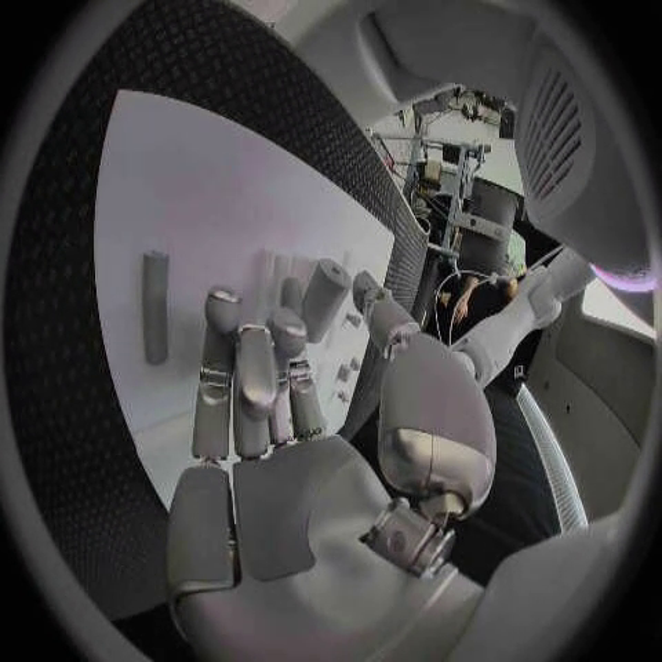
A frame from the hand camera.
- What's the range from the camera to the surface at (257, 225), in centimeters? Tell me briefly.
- The z-distance from the camera to the surface at (257, 225) is 12.1 centimetres.
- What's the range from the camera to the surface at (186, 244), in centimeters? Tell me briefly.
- The z-distance from the camera to the surface at (186, 244) is 8.8 centimetres.
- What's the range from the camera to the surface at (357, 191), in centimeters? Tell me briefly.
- The z-distance from the camera to the surface at (357, 191) is 20.2 centimetres.
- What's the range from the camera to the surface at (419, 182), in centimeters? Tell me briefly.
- The z-distance from the camera to the surface at (419, 182) is 118.5 centimetres.
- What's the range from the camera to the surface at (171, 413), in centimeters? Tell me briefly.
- The z-distance from the camera to the surface at (171, 413) is 10.5 centimetres.
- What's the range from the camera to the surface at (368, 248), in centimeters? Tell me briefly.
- The z-distance from the camera to the surface at (368, 248) is 25.7 centimetres.
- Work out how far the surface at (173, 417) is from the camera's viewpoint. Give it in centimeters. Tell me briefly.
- Along the camera's viewing axis, the surface at (173, 417) is 10.6 centimetres out.
